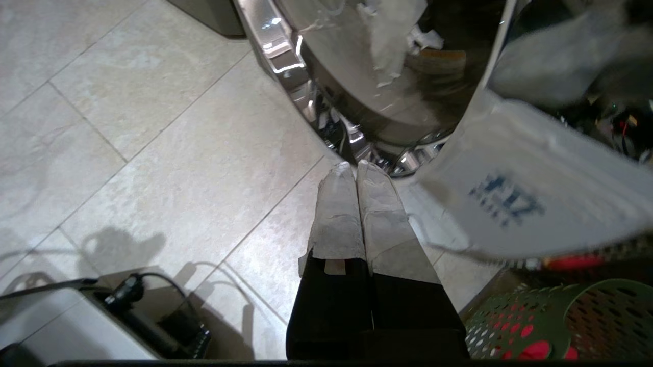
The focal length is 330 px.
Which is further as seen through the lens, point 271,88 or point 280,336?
point 271,88

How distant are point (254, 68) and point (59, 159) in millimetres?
518

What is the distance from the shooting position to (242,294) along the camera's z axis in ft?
2.228

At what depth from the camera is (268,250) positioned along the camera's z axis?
703 mm

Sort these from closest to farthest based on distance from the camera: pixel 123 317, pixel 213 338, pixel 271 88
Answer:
1. pixel 123 317
2. pixel 213 338
3. pixel 271 88

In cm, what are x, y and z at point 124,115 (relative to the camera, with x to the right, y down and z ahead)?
(-50.1, -16.1, 81.0)

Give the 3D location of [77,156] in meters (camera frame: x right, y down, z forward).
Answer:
(-0.602, -0.060, 0.788)

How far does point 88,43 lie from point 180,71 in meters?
0.284

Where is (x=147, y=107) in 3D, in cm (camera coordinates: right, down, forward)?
(-44.5, -18.1, 81.1)

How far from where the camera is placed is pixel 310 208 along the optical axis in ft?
2.381

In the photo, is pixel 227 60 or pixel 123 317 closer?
pixel 123 317

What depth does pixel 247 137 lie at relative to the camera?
777 mm

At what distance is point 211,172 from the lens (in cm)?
75.7

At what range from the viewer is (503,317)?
476 millimetres

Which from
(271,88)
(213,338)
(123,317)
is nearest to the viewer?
(123,317)

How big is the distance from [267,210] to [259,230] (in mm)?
46

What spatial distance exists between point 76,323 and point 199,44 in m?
0.683

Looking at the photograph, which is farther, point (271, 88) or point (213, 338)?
point (271, 88)

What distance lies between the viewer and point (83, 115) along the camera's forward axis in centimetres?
81.8

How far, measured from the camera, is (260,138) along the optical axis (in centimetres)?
77.6

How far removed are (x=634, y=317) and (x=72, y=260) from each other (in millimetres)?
992

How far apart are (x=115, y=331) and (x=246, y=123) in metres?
0.494

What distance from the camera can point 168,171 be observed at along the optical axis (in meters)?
0.763
